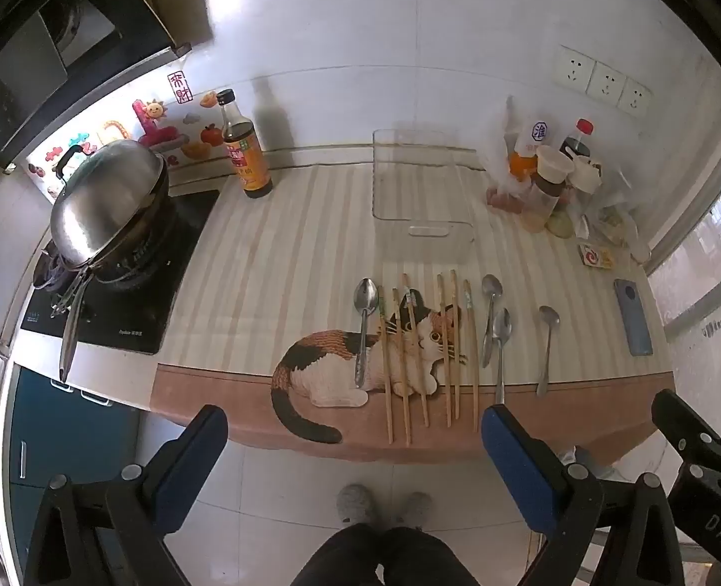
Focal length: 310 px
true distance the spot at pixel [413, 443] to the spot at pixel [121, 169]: 65.9 centimeters
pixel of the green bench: green bench not visible
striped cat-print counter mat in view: yes
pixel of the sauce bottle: [244, 147]
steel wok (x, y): [106, 207]
